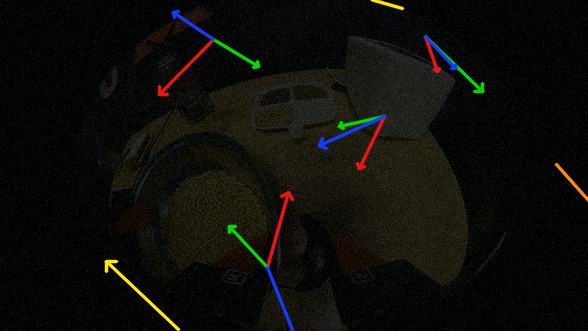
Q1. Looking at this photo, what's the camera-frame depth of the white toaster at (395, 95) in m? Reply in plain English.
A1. Roughly 0.136 meters.

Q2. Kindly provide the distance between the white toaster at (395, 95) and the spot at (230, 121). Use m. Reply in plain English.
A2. Approximately 0.306 meters.

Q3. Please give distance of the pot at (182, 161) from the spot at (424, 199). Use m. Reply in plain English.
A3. About 0.375 meters, straight-line.

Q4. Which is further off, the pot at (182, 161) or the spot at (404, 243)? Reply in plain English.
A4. The pot at (182, 161), I'd say.

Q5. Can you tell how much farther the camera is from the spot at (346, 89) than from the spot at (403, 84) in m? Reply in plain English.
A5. by 0.189 meters

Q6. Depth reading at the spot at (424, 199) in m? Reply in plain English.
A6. It's about 0.156 meters away.

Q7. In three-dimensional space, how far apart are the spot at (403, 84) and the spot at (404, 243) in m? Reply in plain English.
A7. About 0.223 meters apart.

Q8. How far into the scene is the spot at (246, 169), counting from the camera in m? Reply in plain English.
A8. Roughly 0.163 meters.

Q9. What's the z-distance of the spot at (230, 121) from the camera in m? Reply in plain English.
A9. Roughly 0.297 meters from the viewpoint.

